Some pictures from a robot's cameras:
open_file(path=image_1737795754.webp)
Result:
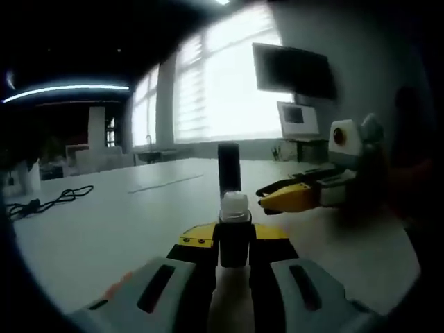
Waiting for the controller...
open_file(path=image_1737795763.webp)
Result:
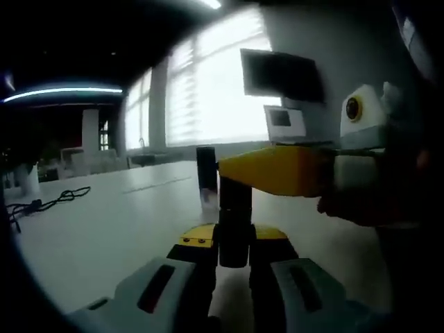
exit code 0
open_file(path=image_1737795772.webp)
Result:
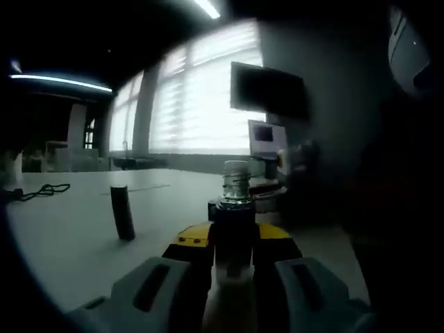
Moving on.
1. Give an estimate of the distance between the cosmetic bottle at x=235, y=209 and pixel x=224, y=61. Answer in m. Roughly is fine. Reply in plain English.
Close to 1.7 m.
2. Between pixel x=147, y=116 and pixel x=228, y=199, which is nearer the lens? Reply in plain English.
Going with pixel x=228, y=199.
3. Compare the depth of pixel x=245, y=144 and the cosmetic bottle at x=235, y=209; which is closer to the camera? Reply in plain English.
The cosmetic bottle at x=235, y=209 sits closer.
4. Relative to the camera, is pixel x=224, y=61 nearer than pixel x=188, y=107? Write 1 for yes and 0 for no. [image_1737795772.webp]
1
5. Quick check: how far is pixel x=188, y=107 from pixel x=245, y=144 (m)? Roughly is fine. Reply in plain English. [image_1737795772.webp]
Close to 0.8 m.
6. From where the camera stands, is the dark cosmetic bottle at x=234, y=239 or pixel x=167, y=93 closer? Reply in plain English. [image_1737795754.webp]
Should be the dark cosmetic bottle at x=234, y=239.
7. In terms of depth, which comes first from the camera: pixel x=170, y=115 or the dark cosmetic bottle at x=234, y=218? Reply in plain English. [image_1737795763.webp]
Looks like the dark cosmetic bottle at x=234, y=218.
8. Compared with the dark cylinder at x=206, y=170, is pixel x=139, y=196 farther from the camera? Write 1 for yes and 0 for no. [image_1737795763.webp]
1
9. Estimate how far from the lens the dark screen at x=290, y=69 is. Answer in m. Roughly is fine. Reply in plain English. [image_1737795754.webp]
It's 0.8 m away.
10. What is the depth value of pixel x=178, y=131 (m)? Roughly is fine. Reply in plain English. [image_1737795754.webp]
That's 2.1 m.
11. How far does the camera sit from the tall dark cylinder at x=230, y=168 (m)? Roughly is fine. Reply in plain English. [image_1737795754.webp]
0.2 m or so.
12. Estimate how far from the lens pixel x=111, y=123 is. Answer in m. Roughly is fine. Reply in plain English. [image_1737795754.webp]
Its depth is about 3.9 m.
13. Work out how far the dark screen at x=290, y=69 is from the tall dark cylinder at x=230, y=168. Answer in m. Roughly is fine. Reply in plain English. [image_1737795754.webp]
Just about 0.9 m.
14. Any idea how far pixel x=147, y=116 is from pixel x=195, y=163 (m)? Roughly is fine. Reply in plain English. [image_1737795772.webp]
I get 1.3 m.
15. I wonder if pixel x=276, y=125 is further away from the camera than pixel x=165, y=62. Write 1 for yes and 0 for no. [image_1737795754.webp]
0
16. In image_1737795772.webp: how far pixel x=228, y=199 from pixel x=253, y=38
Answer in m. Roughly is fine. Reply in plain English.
I'd say 1.8 m.
